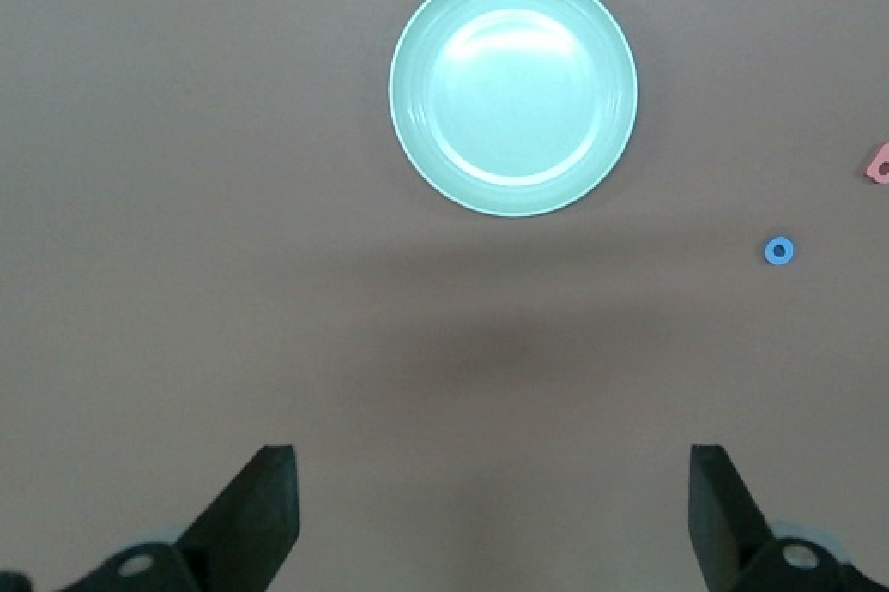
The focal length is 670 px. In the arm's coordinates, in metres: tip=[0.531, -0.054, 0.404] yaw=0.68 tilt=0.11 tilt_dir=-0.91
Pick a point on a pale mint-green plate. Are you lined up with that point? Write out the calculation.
Pale mint-green plate: pixel (515, 88)
Spot straight below the gripper: (525, 189)
Gap right in the image ≈ -0.007 m
Gap up in the image ≈ 0.082 m
Image right, in the arm's axes = (cos(yaw), sin(yaw)) = (cos(0.68), sin(0.68)) = (0.778, 0.629)
Image up, in the arm's axes = (-sin(yaw), cos(yaw)) = (-0.629, 0.778)
Move = gap right × image right + gap up × image up = -0.007 × (0.778, 0.629) + 0.082 × (-0.629, 0.778) = (-0.057, 0.059) m
New position = tip + move = (0.531, -0.054) + (-0.057, 0.059) = (0.474, 0.005) m
Length of the move = √((-0.057)² + 0.059²) = 0.082 m
Lined up (within 0.02 m)? 0.082 ≥ 0.02, so no
